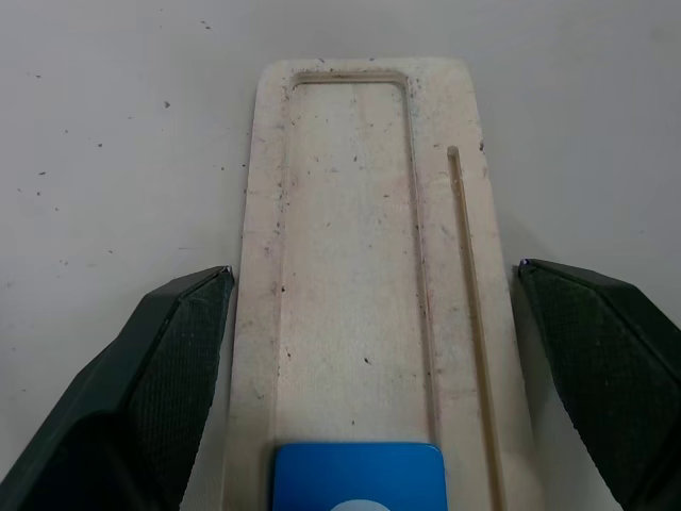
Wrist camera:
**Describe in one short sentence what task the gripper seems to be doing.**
The gripper seems to be reaching down to grasp something at the wooden board.

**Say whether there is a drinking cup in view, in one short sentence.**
No, there is no drinking cup in view.

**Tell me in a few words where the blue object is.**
In the wooden board's wide recess

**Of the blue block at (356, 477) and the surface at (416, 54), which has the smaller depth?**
blue block at (356, 477)

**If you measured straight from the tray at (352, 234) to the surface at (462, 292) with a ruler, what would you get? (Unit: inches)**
1.1

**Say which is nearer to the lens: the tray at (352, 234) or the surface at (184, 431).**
surface at (184, 431)

